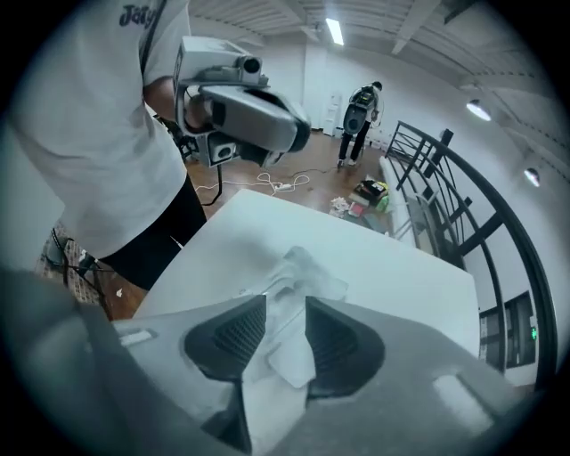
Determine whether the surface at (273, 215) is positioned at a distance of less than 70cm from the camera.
yes
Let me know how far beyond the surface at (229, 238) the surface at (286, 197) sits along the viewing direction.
131cm
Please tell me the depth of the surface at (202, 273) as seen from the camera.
23cm
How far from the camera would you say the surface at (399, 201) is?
147cm
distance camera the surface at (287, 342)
16cm
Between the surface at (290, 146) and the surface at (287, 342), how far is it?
24cm
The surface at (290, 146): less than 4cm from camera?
no
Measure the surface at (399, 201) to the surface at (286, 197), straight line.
152cm
